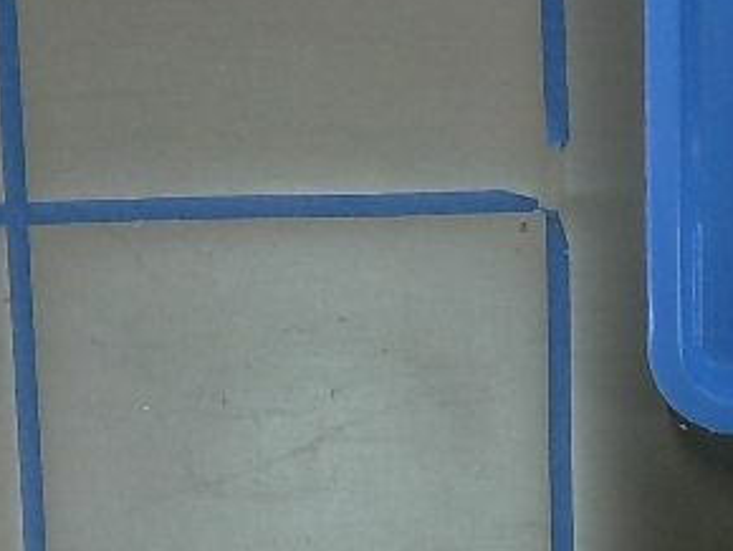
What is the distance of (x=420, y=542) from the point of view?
1.765 feet

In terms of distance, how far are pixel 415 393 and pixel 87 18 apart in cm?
22.3

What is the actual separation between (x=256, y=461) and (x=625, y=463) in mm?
169

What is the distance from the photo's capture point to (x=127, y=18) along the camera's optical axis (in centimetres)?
54.5

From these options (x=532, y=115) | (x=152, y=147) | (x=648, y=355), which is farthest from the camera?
(x=152, y=147)

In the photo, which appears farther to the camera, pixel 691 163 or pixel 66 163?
pixel 66 163

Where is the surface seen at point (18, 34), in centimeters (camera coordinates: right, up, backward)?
(-15.3, 10.8, -55.5)

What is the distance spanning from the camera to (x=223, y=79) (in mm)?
539

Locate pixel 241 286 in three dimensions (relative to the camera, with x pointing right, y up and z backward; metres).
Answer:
(-0.056, -0.005, -0.545)

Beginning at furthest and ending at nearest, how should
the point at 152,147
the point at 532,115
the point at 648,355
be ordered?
the point at 152,147 > the point at 532,115 > the point at 648,355

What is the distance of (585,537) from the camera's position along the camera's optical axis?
0.523m

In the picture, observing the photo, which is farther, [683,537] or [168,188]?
[168,188]

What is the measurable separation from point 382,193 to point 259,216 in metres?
0.057

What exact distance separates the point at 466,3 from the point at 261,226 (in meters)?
0.135

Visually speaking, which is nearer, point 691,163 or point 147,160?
point 691,163

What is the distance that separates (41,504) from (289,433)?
0.121 meters

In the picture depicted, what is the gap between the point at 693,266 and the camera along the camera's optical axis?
50.0 centimetres

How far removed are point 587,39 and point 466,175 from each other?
0.081 meters

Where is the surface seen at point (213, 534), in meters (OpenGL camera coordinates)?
(-0.069, -0.120, -0.556)

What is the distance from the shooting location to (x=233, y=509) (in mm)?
553

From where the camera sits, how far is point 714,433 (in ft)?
1.670

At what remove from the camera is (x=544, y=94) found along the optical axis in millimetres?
512

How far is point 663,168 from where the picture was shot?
47.0 centimetres
